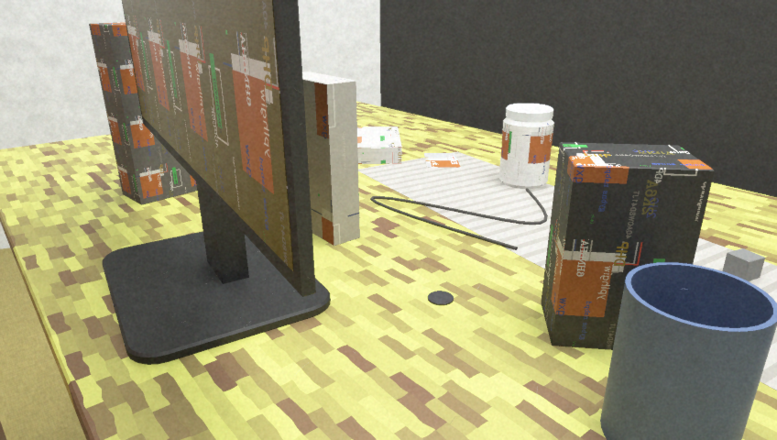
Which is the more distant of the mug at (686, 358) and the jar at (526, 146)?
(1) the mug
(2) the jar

(2)

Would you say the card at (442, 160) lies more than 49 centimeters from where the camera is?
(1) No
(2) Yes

(2)

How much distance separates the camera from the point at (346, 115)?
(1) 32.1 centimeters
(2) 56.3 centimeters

(2)

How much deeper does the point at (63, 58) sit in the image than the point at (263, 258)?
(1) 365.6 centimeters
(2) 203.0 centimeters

(2)

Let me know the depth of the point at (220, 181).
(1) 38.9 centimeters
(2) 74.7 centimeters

(1)

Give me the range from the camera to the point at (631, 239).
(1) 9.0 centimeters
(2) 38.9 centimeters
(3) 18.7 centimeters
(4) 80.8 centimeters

(2)

